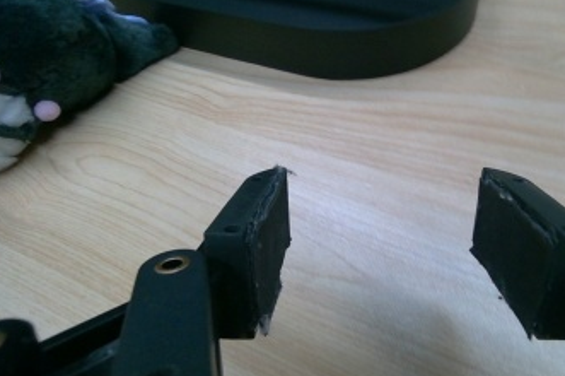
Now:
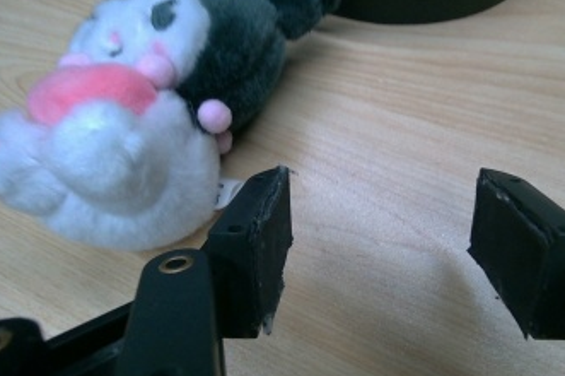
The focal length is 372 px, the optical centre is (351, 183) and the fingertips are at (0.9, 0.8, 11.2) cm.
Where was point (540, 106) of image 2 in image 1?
[468, 150]
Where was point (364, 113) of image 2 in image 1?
[311, 160]
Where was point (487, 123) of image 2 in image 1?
[419, 166]
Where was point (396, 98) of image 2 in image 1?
[341, 145]
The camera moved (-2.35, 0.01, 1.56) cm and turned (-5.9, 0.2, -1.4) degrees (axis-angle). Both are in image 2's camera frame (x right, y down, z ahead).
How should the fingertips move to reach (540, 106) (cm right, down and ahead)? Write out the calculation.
Same point in image 1: (468, 150)
Lens distortion: small
Without the rotation = (468, 150) rotated by (5.9, -0.2, 1.4) degrees = (469, 114)
Disparity in x = 469 - 540 = -71 px
Pixels from centre = 469 - 351 = 118 px
Depth = (focal length · move right - pixels from centre · move ahead) / disparity = (372 · (-2.35) - 118 · 1.56) / (-71) = (-874.2 - 184.08) / (-71) = -1058.28 / (-71) = 14.9 cm
Right of the camera = (x - centre x) · depth / focal length = (540 - 351) · 14.9 / 372 = 7.6 cm
Down from the camera = (y - centre y) · depth / focal length = (106 - 183) · 14.9 / 372 = -3.1 cm
Offset = (right, down, depth) - fingertips = (7.6, -3.1, 14.9) - (0.9, 0.8, 11.2) = (6.7, -3.9, 3.7) cm
Would the fingertips close on that exact spot? no
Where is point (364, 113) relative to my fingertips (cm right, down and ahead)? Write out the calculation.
Same point in image 1: (311, 160)
Lens distortion: small
Without the rotation = (311, 160) rotated by (5.9, -0.2, 1.4) degrees = (310, 120)
Disparity in x = 310 - 364 = -54 px
Pixels from centre = 310 - 351 = -41 px
Depth = (focal length · move right - pixels from centre · move ahead) / disparity = (372 · (-2.35) - (-41) · 1.56) / (-54) = (-874.2 - (-63.96)) / (-54) = -810.24 / (-54) = 15.0 cm
Right of the camera = (x - centre x) · depth / focal length = (364 - 351) · 15.0 / 372 = 0.5 cm
Down from the camera = (y - centre y) · depth / focal length = (113 - 183) · 15.0 / 372 = -2.8 cm
Offset = (right, down, depth) - fingertips = (0.5, -2.8, 15.0) - (0.9, 0.8, 11.2) = (-0.4, -3.6, 3.8) cm
Would the fingertips close on that exact spot? no
